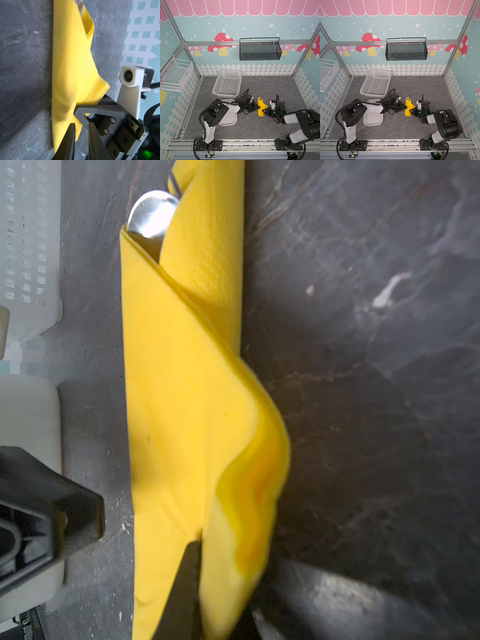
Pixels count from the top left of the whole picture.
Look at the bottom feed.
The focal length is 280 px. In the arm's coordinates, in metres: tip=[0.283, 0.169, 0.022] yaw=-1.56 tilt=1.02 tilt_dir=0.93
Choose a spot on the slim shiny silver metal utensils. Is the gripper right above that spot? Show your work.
Slim shiny silver metal utensils: pixel (152, 212)
Where the gripper would land: (230, 551)
Gap right in the image ≈ -0.028 m
Gap up in the image ≈ 0.127 m
Image right, in the arm's axes = (cos(yaw), sin(yaw)) = (cos(-1.56), sin(-1.56)) = (0.011, -1.000)
Image up, in the arm's axes = (-sin(yaw), cos(yaw)) = (1.000, 0.011)
Move = gap right × image right + gap up × image up = -0.028 × (0.011, -1.000) + 0.127 × (1.000, 0.011) = (0.127, 0.029) m
New position = tip + move = (0.283, 0.169) + (0.127, 0.029) = (0.410, 0.198) m
Distance to move = √(0.127² + 0.029²) = 0.130 m
Lined up (within 0.02 m)? 0.130 ≥ 0.02, so no
